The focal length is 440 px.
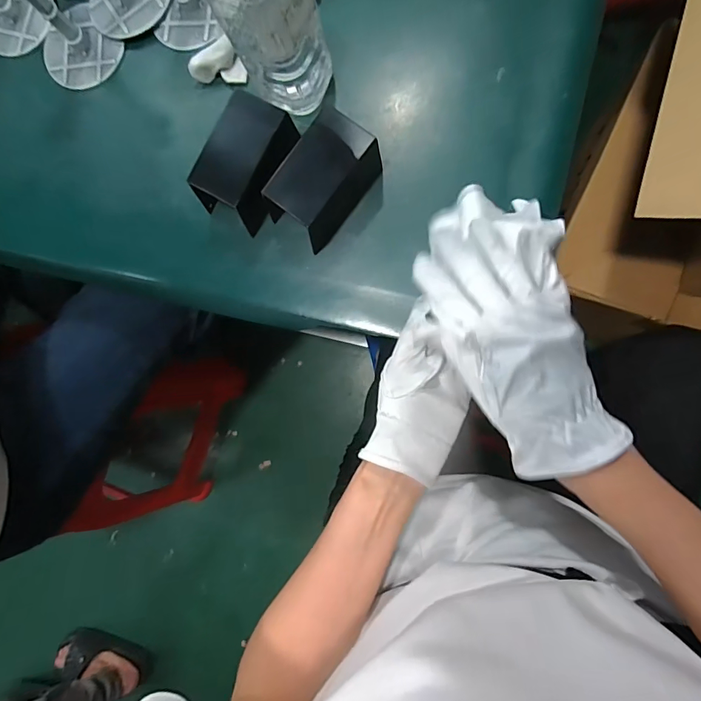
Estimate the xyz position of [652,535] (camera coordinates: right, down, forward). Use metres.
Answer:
(0.215, 0.132, 0.309)

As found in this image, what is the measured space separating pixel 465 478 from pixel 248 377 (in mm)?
866

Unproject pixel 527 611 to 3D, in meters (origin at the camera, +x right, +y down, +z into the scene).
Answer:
(0.111, 0.163, 0.273)

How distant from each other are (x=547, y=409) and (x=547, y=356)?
3.7 cm

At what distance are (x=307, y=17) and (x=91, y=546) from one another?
1.77 meters

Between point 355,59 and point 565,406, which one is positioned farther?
point 355,59

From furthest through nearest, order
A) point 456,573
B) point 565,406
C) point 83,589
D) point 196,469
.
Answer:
1. point 83,589
2. point 196,469
3. point 456,573
4. point 565,406

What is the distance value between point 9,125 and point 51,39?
104 mm

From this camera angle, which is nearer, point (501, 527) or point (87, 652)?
point (501, 527)

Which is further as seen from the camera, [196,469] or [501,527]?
[196,469]

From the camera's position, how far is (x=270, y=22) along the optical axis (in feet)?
1.03

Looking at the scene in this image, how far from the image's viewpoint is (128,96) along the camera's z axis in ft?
1.52

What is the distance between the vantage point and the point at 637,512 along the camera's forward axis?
1.029 ft

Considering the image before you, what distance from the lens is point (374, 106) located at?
426mm

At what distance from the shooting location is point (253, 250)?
435 mm

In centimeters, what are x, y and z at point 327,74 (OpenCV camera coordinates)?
(-2.2, -26.1, 41.2)

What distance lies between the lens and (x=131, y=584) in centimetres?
126.9

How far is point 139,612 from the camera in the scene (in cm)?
123.2

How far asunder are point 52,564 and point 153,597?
531 mm

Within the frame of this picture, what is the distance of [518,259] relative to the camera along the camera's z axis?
322 millimetres

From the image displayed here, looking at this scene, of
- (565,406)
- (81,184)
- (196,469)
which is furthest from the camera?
(196,469)

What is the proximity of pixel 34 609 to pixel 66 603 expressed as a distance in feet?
0.29

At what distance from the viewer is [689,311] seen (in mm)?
721
